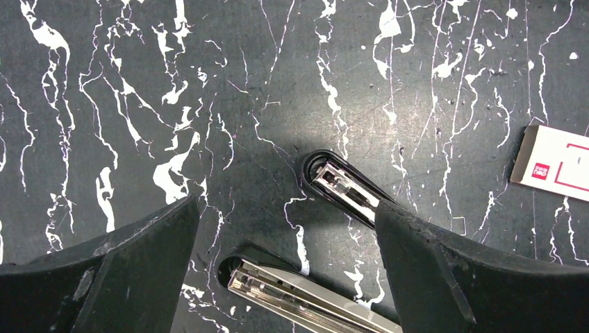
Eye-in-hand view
Operator: distance left right from fingers to the red label in centimeters? Roughly is fine.
Robot: Right by 16 cm.
Operator: How far does the TCP still need to travel forward to reach the level of the red label in centimeters? Roughly is fine.
Robot: 4 cm.
